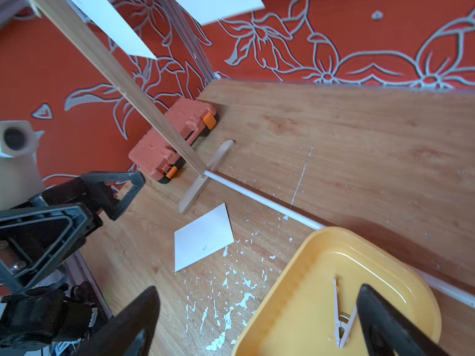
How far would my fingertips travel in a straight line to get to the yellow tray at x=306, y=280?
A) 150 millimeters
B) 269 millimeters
B
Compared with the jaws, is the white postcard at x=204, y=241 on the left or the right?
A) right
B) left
B
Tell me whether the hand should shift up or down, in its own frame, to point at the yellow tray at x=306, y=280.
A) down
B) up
A
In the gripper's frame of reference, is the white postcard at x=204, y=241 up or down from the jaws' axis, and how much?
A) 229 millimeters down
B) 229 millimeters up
A
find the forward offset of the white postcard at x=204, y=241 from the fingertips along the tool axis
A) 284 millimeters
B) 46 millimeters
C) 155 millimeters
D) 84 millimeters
A
